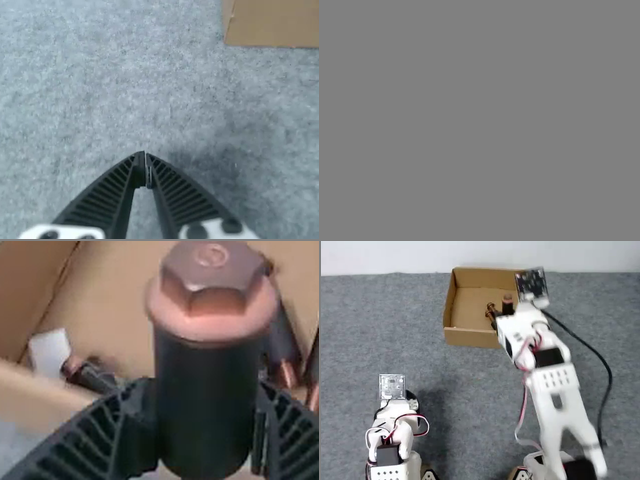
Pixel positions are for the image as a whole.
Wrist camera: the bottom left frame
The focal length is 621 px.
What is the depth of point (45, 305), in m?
0.324
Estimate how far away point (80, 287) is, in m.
0.335
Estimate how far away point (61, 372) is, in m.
0.298
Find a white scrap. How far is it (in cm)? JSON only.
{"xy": [48, 349], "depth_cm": 31.3}
